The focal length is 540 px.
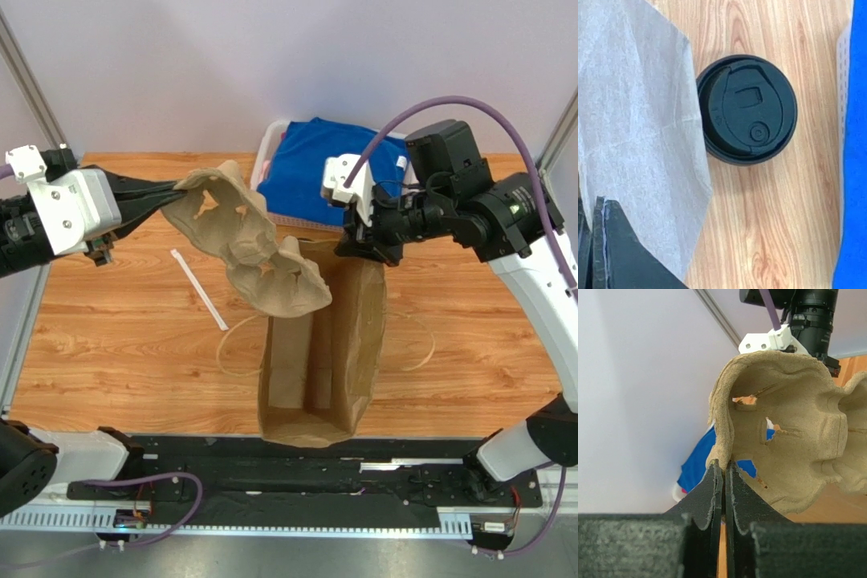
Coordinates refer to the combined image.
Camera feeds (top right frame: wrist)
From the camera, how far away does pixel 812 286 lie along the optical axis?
56.0 cm

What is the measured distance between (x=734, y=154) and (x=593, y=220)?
1.047ft

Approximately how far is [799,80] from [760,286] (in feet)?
0.678

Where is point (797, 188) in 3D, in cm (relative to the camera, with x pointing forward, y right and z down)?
(56.3, 7.0, 4.4)

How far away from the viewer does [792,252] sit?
55.5 centimetres

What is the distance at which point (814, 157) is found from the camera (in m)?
0.573

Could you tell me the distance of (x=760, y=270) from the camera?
0.542 m

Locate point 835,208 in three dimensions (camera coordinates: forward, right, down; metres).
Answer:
(0.576, 0.107, 0.064)

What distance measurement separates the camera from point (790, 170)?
562 mm

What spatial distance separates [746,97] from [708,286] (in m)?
0.192

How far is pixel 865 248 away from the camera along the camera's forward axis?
450 mm

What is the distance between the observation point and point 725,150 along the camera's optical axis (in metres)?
0.437

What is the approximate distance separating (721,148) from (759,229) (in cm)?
13.9

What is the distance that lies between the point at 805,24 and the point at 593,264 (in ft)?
1.703

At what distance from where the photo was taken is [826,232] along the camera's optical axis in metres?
0.570

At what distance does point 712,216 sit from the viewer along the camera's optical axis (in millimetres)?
529

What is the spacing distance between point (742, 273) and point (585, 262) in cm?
45.3

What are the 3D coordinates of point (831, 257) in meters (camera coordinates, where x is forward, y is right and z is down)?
(0.569, 0.102, 0.111)
